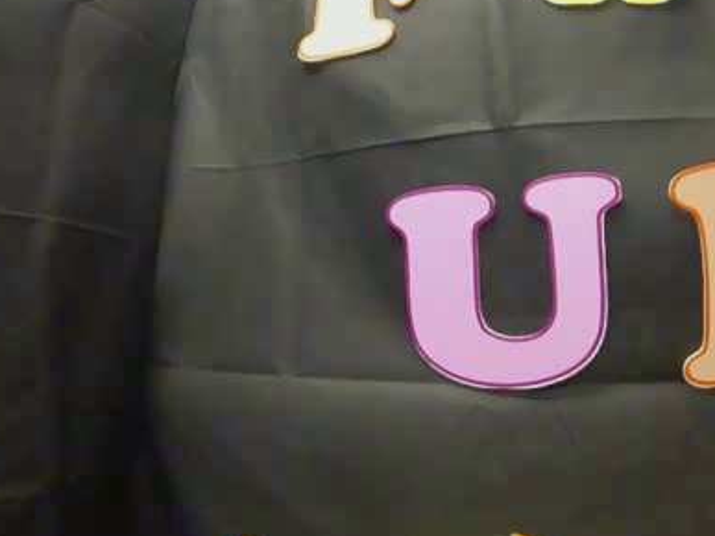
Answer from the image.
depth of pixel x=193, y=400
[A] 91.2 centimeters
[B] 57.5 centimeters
A
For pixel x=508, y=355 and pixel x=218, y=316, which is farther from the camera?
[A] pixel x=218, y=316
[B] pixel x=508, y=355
A
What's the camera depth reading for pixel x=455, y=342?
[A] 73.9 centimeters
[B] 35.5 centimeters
A
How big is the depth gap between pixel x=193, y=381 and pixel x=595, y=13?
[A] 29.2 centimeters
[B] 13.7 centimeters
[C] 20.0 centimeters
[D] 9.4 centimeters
C
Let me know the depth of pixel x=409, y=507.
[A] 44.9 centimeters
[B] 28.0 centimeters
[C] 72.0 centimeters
C
